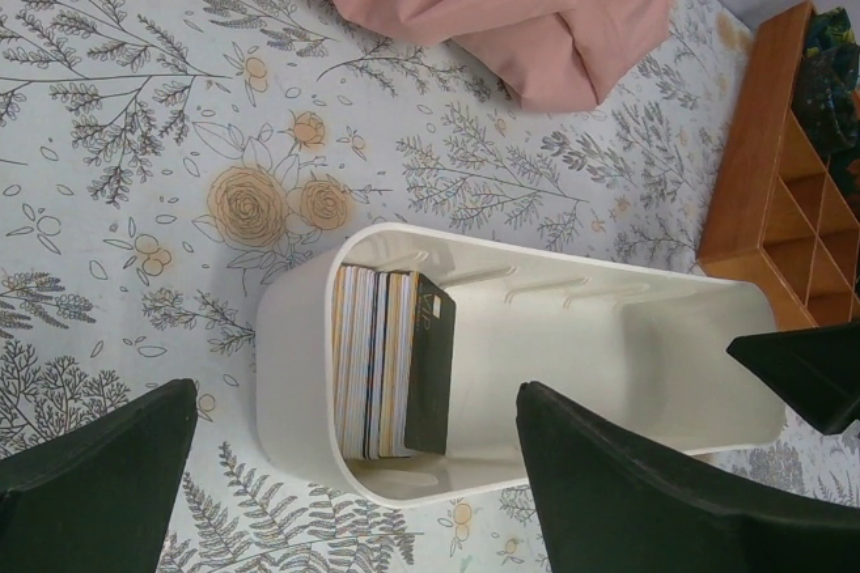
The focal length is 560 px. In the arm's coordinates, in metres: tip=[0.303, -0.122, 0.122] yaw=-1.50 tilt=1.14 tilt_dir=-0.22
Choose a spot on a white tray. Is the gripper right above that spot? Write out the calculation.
White tray: at (610, 330)
Where the gripper would land: (219, 404)
Gap right in the picture ≈ 0.278 m
Gap up in the picture ≈ 0.059 m
Picture right, in the arm's axes = (cos(yaw), sin(yaw)) = (cos(-1.50), sin(-1.50)) = (0.071, -0.997)
Picture up, in the arm's axes = (-sin(yaw), cos(yaw)) = (0.997, 0.071)
Move = gap right × picture right + gap up × picture up = 0.278 × (0.071, -0.997) + 0.059 × (0.997, 0.071) = (0.079, -0.273) m
Target = tip + move = (0.303, -0.122) + (0.079, -0.273) = (0.382, -0.395) m
Distance to move = √(0.079² + (-0.273)²) = 0.284 m
Lined up (within 0.02 m)? 0.284 ≥ 0.02, so no
